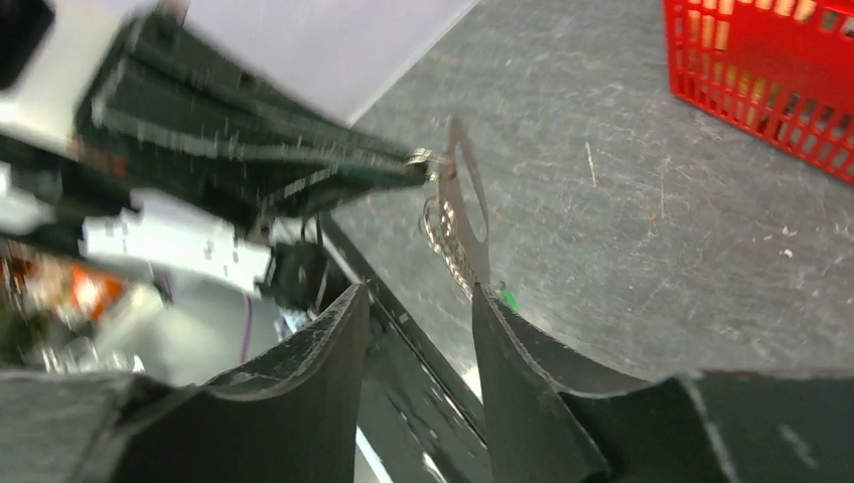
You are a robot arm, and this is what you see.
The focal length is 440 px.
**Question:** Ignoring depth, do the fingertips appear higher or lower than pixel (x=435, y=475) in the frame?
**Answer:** higher

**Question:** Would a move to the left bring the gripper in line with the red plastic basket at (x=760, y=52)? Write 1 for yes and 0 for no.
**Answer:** 0

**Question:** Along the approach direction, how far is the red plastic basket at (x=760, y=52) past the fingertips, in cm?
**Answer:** 30.1cm

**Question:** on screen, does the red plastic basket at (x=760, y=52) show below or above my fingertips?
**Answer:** above

